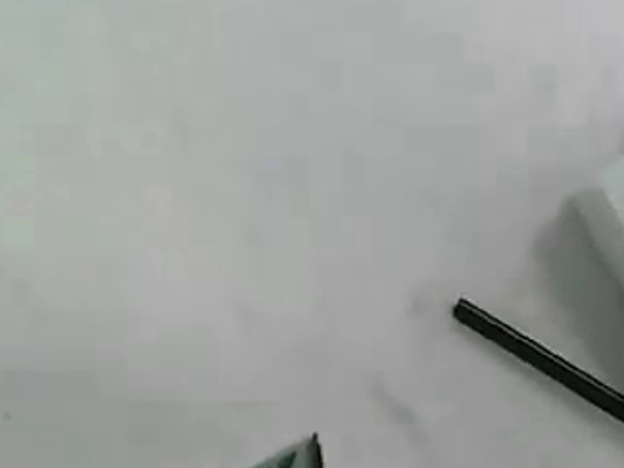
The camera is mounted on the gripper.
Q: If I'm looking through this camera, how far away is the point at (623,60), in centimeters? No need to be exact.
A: Roughly 16 centimeters
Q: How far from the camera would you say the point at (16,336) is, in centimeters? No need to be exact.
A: Roughly 18 centimeters
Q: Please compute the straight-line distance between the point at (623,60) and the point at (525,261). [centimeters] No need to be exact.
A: Roughly 4 centimeters
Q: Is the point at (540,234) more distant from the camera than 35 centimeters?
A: No
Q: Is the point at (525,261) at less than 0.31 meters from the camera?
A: Yes
